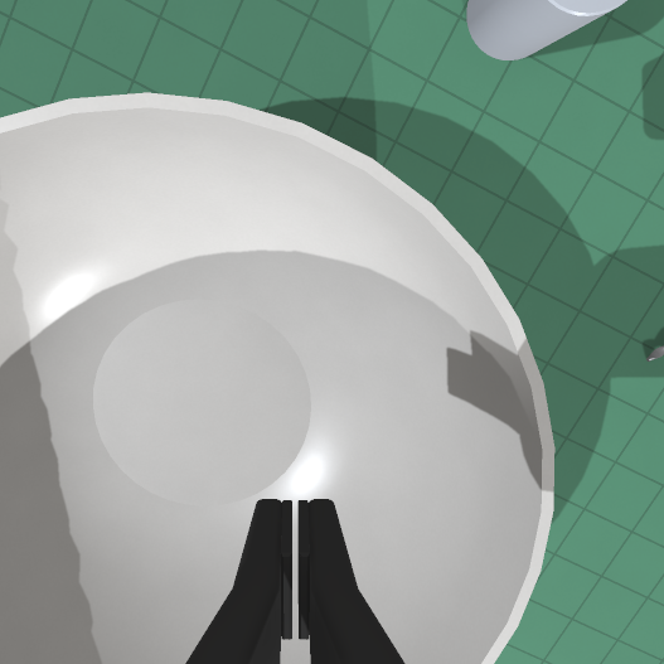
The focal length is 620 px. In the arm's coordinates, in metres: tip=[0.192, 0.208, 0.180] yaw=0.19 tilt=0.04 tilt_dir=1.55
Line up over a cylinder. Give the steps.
Cylinder: at (536, 14)
Going straight down, the gripper lands at: (292, 359)
Gap right in the picture ≈ 0.061 m
Gap up in the picture ≈ 0.101 m
Picture right, in the arm's axes = (cos(yaw), sin(yaw)) = (cos(0.19), sin(0.19)) = (0.982, 0.189)
Picture up, in the arm's axes = (-sin(yaw), cos(yaw)) = (-0.189, 0.982)
Move = gap right × picture right + gap up × picture up = 0.061 × (0.982, 0.189) + 0.101 × (-0.189, 0.982) = (0.041, 0.111) m
New position = tip + move = (0.192, 0.208) + (0.041, 0.111) = (0.233, 0.319) m
Length of the move = √(0.041² + 0.111²) = 0.118 m
Lined up before moving (within 0.02 m)? 0.118 ≥ 0.02, so no
